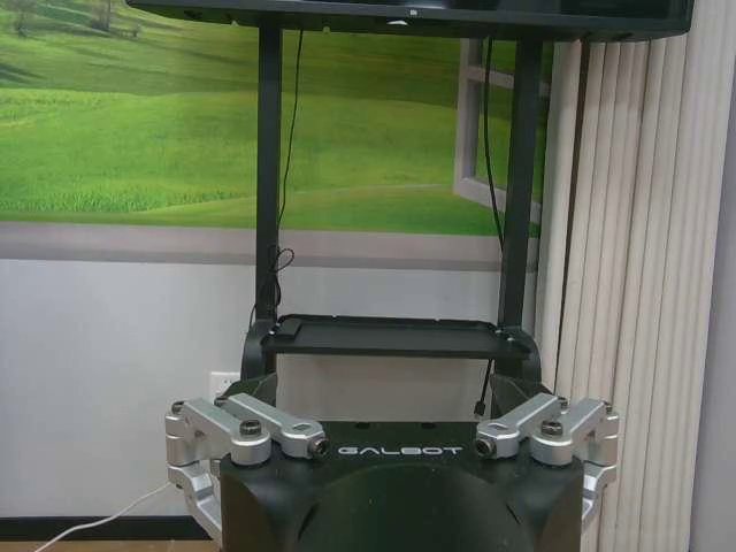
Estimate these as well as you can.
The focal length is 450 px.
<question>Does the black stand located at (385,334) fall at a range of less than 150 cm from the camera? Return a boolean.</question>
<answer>true</answer>
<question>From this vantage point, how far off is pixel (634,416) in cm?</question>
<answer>98.1</answer>
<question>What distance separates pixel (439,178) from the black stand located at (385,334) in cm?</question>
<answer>39.4</answer>
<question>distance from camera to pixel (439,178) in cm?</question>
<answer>103.6</answer>
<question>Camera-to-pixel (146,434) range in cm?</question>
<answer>107.8</answer>
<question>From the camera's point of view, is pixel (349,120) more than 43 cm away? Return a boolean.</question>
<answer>true</answer>
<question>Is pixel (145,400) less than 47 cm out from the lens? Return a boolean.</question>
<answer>false</answer>
